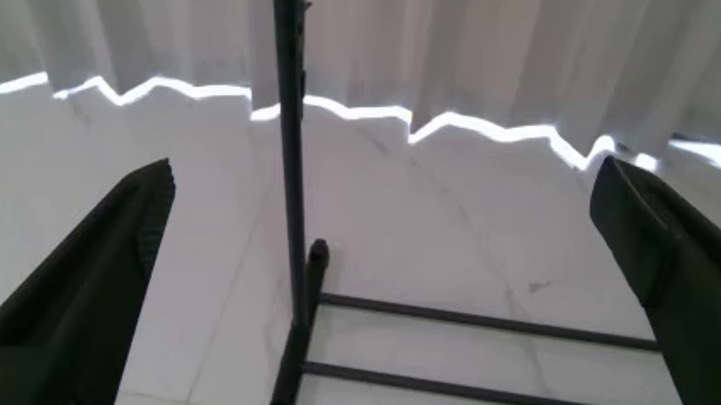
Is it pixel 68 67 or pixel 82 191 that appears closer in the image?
pixel 82 191

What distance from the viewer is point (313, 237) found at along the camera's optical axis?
3.775 feet

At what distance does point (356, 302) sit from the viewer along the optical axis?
3.390 feet

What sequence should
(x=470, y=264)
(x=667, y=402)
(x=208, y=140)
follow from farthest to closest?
1. (x=208, y=140)
2. (x=470, y=264)
3. (x=667, y=402)

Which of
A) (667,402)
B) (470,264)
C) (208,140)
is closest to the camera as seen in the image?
(667,402)

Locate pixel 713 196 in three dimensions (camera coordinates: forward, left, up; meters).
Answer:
(1.321, -0.823, 0.015)

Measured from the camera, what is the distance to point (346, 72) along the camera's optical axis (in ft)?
4.611

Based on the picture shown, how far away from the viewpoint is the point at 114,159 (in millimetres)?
1272

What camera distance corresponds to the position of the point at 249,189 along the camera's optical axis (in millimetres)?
1236

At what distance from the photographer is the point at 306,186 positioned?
1257 millimetres

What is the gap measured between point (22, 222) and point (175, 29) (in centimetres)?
59.2

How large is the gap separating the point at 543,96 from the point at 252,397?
984mm

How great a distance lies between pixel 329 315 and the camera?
3.335 feet

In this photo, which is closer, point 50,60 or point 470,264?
point 470,264

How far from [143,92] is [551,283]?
1121mm

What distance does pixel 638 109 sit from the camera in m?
1.339

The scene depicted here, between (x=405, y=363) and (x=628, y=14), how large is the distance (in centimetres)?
85.6

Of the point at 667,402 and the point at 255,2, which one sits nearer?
the point at 667,402

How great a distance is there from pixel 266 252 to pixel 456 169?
1.659 feet

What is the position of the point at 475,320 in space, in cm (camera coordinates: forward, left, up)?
(102.5, -20.8, -21.5)

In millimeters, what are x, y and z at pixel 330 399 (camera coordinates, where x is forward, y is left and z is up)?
(902, 49, -318)

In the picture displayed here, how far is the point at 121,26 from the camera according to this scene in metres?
1.352

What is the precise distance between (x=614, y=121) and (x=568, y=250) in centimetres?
40.3
